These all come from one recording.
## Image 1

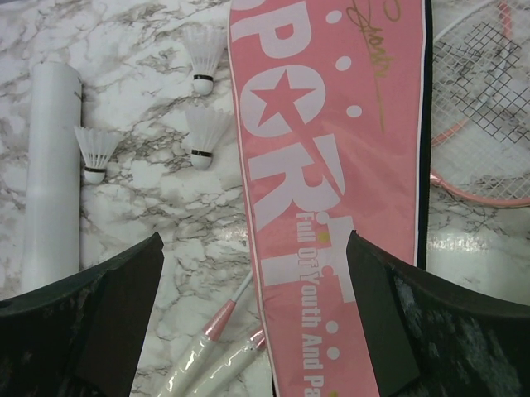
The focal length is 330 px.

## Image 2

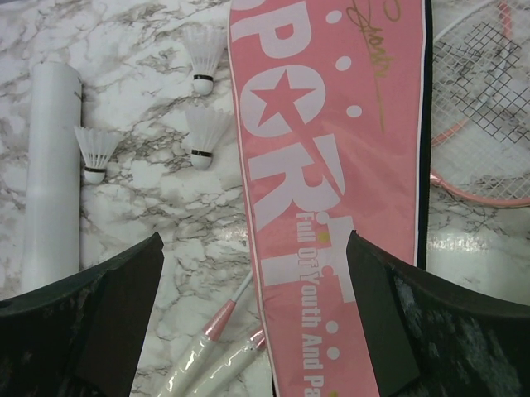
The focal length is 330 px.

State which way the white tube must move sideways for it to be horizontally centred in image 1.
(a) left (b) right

(b)

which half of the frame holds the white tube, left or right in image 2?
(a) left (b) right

(a)

